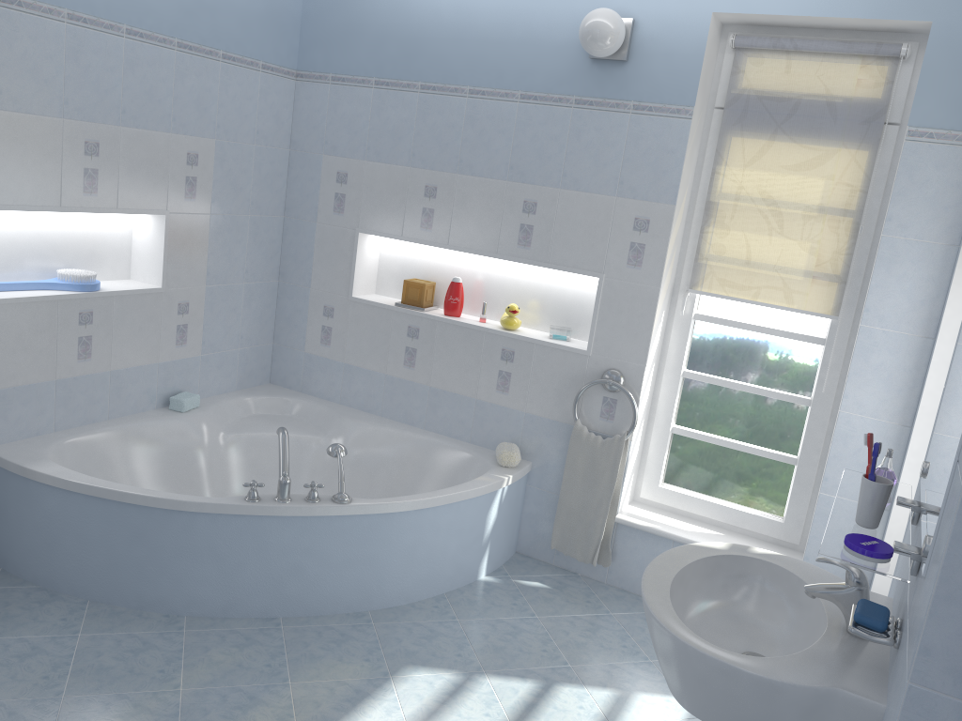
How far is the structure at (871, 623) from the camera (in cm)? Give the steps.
Edges: (850, 614), (901, 630)
Real span ≈ 10.4 cm
Span in pixels = √((901 - 850)² + (630 - 614)²) = 53 px
Focal length ≈ 830 px
Depth = focal length × real span / span in pixels = 830 × 10.4 / 53 = 162.9 cm
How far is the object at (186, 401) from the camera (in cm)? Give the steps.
Edges: (169, 401), (200, 401)
Real span ≈ 14.2 cm
Span in pixels = 200 - 169 = 31 px
Depth = focal length × real span / span in pixels = 830 × 14.2 / 31 = 380.2 cm
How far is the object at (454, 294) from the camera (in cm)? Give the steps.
Edges: (457, 276), (452, 316)
Real span ≈ 19.2 cm
Span in pixels = √((457 - 452)² + (316 - 276)²) = 40 px
Depth = focal length × real span / span in pixels = 830 × 19.2 / 40 = 398.4 cm
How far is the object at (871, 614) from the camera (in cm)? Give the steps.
Edges: (854, 610), (889, 620)
Real span ≈ 7.0 cm
Span in pixels = √((889 - 854)² + (620 - 610)²) = 36 px
Depth = focal length × real span / span in pixels = 830 × 7.0 / 36 = 161.4 cm
